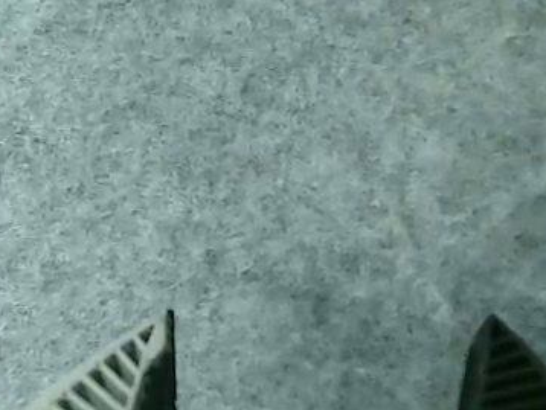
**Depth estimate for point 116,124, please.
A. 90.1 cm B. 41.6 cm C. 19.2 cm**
C.

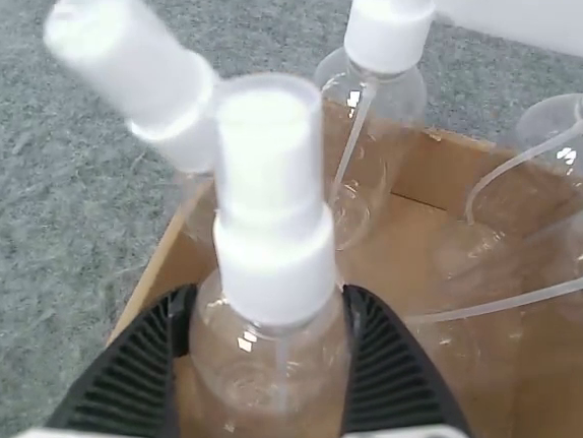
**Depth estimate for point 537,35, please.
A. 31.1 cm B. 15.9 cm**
A.

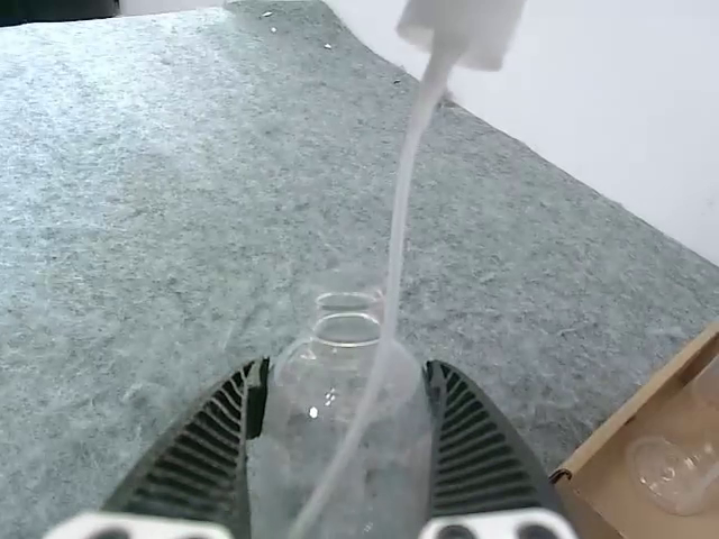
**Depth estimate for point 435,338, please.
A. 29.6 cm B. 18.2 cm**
A.

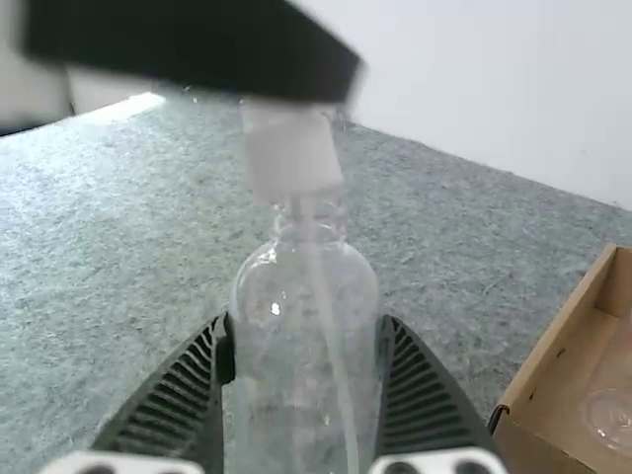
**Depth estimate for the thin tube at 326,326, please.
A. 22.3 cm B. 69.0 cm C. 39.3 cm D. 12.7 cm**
D.

